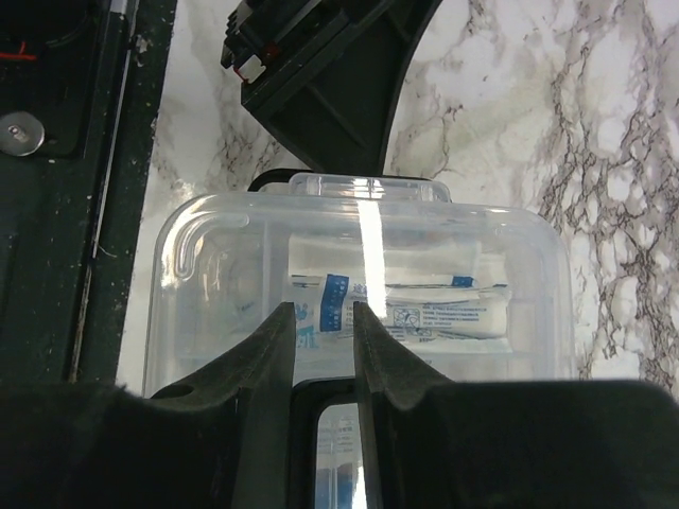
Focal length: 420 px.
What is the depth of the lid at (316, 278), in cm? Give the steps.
Real size ~ 16.5 cm
Opposite edges: (151, 282), (568, 272)
Apparent size = sqrt((568 - 151)**2 + (282 - 272)**2) = 417 px
Depth = focal length * real size / apparent size = 420 * 16.5 / 417 = 16.6 cm
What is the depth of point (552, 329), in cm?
17.1
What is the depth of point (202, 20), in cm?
30.0
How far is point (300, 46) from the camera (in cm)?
15.2
